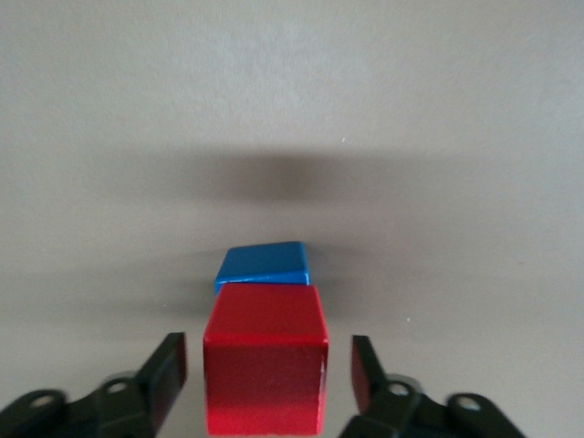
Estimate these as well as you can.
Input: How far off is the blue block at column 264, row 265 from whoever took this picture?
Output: roughly 19.5 cm
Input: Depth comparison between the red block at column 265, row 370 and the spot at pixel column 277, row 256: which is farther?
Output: the spot at pixel column 277, row 256
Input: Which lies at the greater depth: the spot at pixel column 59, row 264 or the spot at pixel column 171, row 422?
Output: the spot at pixel column 171, row 422
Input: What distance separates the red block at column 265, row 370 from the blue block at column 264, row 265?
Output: roughly 6.7 cm
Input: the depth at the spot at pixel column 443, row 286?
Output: roughly 24.2 cm
